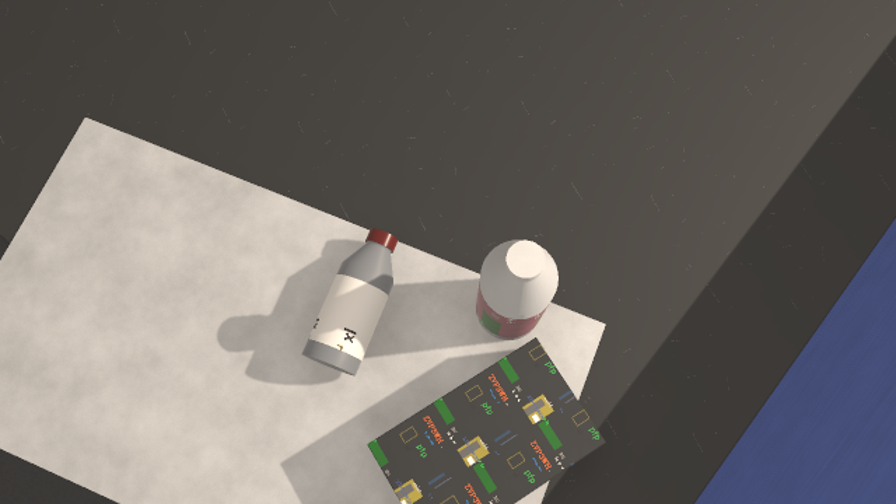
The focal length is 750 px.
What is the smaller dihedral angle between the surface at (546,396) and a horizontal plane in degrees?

0 deg

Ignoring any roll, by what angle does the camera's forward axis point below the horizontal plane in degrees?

74 deg

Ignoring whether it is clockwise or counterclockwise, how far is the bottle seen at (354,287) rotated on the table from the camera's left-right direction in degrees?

69 deg

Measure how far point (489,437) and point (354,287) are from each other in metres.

0.18m

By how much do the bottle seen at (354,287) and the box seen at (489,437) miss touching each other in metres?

0.06m

